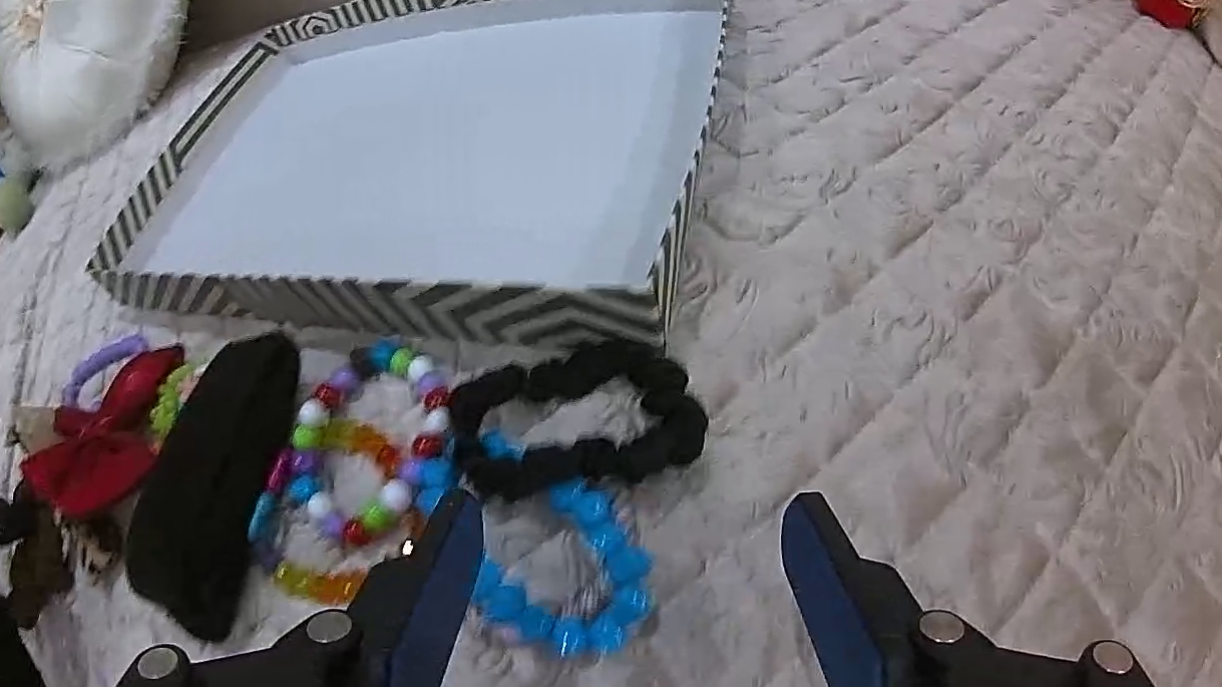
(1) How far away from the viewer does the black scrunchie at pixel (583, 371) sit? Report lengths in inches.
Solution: 7.4 in.
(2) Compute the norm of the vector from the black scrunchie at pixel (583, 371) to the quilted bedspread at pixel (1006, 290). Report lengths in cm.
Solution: 14.5 cm.
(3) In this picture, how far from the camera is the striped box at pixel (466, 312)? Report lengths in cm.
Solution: 18.9 cm.
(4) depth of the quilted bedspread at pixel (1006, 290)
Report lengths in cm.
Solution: 18.0 cm.
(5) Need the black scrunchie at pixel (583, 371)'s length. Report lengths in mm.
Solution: 68 mm.
